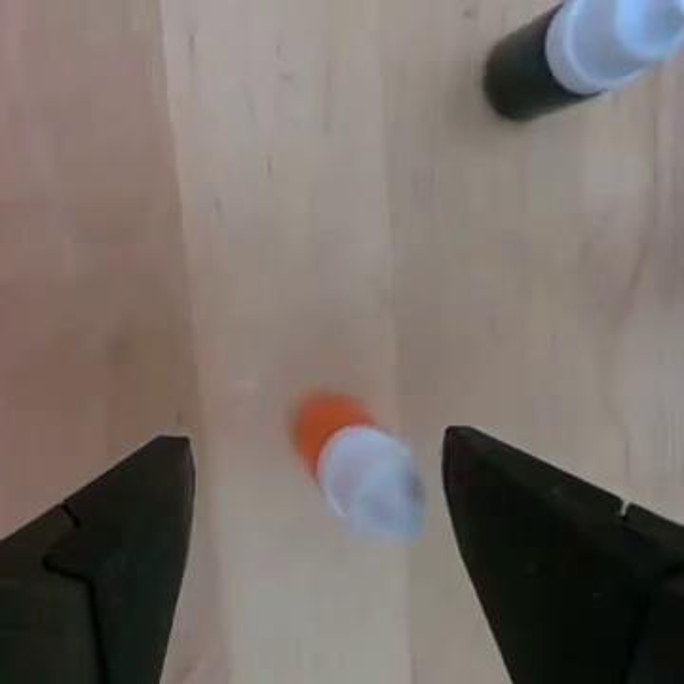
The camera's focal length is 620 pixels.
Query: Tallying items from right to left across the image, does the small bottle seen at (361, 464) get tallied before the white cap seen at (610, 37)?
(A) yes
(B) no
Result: B
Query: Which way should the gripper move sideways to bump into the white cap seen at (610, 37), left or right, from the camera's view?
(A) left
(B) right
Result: B
